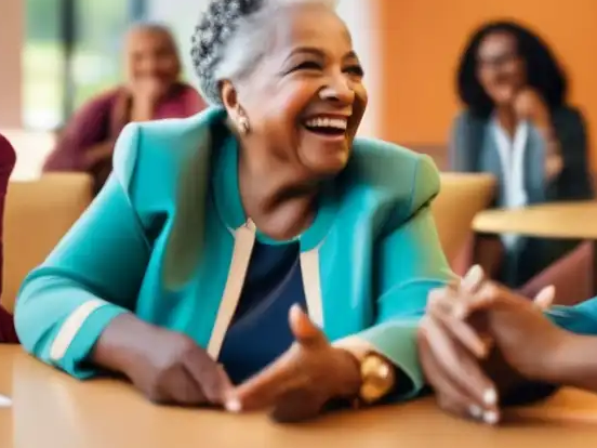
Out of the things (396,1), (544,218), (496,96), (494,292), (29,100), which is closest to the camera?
(494,292)

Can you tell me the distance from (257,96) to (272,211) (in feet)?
0.50

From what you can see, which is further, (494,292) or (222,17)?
(222,17)

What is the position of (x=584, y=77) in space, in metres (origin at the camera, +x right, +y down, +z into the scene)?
(1.75, -0.89, 8.57)

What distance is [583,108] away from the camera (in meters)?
8.52

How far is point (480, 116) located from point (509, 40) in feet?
1.06

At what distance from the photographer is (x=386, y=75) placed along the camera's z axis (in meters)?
9.18

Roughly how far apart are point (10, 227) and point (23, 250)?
0.05 metres

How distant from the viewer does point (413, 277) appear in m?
1.81

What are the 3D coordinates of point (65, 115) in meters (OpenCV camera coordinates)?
(-1.13, -0.53, 6.92)

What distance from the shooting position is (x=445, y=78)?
29.5 feet

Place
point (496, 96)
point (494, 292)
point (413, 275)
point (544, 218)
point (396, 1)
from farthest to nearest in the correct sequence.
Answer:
point (396, 1), point (496, 96), point (544, 218), point (413, 275), point (494, 292)

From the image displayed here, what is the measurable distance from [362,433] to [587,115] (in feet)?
24.4

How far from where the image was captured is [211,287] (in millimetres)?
1869

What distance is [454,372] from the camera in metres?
1.43

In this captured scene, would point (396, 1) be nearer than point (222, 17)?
No

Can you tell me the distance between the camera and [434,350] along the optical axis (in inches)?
57.6

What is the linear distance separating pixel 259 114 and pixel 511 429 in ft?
2.12

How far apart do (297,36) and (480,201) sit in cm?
96

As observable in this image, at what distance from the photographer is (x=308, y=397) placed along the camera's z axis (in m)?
1.41

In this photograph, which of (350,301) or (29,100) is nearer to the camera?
(350,301)

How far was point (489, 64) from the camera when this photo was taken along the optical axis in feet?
18.2

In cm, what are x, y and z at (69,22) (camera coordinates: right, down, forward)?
(-115, -101, 710)
